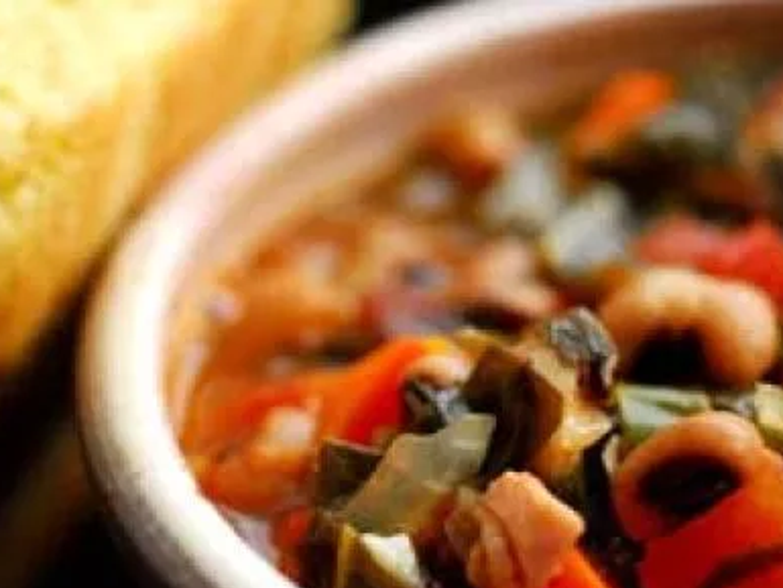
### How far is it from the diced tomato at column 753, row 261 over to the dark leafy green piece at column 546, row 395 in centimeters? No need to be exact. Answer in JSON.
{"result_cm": 4}

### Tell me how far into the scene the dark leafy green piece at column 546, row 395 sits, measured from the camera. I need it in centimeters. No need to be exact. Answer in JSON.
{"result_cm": 20}

